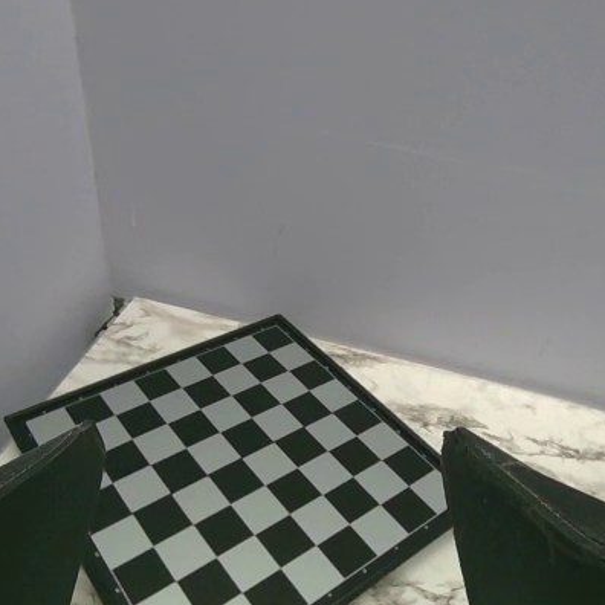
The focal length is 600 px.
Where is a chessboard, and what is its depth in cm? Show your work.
Pixel: (266, 489)
Opposite edges: (87, 573), (386, 409)
Apparent size = √((386 − 87)² + (573 − 409)²) = 341 px
True size ≈ 31.1 cm
Distance = focal length × true size ÷ apparent size = 600 × 31.1 ÷ 341 = 54.7 cm
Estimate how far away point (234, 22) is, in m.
0.53
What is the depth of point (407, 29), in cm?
50.2
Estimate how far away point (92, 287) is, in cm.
71.0
